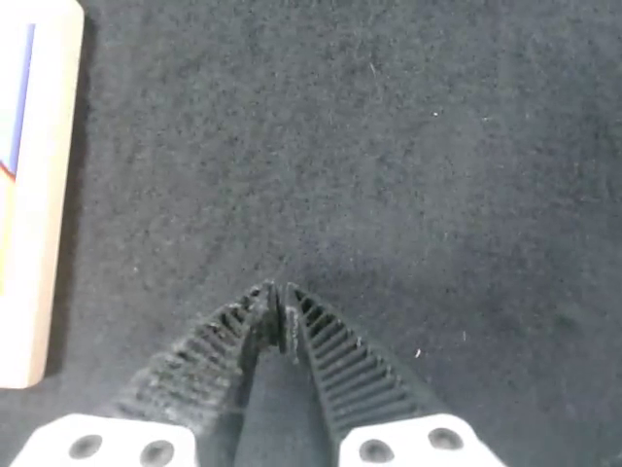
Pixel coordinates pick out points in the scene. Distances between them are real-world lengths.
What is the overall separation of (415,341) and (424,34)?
0.099 meters

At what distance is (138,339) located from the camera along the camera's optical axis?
0.139 m

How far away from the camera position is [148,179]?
0.142 m

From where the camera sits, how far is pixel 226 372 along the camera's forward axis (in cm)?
9.2

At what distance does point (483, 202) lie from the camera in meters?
0.143

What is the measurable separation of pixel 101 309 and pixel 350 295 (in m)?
0.079

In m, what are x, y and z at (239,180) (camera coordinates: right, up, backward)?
(-0.021, 0.015, -0.143)

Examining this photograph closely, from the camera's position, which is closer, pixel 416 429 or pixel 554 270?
pixel 416 429

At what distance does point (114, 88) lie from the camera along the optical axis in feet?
0.471

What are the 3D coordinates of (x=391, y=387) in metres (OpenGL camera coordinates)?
(0.018, -0.033, -0.091)

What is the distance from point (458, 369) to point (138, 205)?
0.114 m

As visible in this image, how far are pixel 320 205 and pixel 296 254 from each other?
0.017m

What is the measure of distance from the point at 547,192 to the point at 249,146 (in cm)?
9.8

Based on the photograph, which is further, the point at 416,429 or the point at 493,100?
the point at 493,100

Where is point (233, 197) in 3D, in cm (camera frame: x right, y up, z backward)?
(-2.3, 1.0, -14.2)

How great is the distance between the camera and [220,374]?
9.2 centimetres

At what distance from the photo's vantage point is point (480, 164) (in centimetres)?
14.4

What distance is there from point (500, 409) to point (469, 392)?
0.011 m

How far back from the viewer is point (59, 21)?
0.140 m

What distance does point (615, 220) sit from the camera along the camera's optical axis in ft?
0.470
